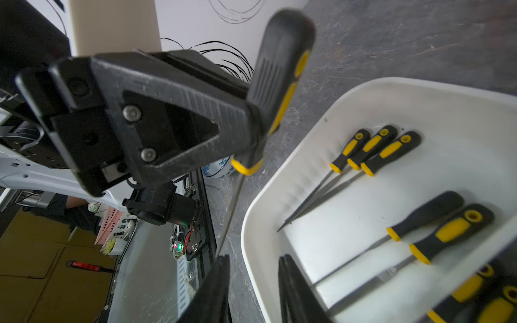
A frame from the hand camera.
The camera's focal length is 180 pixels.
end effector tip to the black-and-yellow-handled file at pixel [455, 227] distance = 166 millimeters
